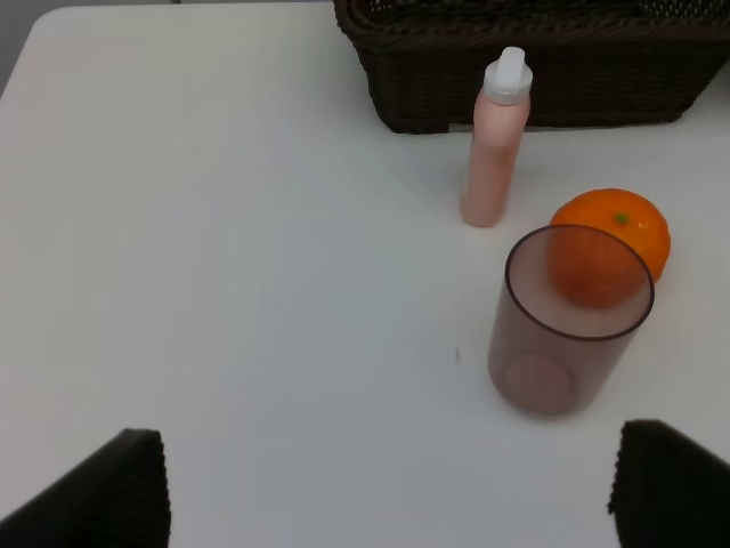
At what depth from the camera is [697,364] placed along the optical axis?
1.390 ft

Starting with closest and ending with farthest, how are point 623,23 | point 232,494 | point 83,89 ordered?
point 232,494 < point 623,23 < point 83,89

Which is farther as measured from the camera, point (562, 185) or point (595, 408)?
point (562, 185)

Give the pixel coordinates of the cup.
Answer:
[565,331]

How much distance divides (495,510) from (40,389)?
0.27 m

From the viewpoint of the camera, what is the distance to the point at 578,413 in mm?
404

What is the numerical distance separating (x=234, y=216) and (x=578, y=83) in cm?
26.2

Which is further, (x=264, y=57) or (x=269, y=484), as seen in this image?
(x=264, y=57)

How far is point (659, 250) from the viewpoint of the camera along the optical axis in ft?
1.37

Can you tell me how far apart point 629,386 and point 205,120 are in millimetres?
363

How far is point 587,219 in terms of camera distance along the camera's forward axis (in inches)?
16.57

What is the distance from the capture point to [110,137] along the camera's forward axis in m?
0.54

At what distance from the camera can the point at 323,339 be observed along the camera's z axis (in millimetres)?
434

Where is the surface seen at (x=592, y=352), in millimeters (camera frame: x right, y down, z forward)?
(106, 38, 324)

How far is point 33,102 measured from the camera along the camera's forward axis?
55.9cm

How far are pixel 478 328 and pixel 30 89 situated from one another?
16.11 inches

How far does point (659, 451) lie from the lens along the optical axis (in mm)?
103

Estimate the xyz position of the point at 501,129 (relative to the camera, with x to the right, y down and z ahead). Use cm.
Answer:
(8.4, -8.5, 42.1)
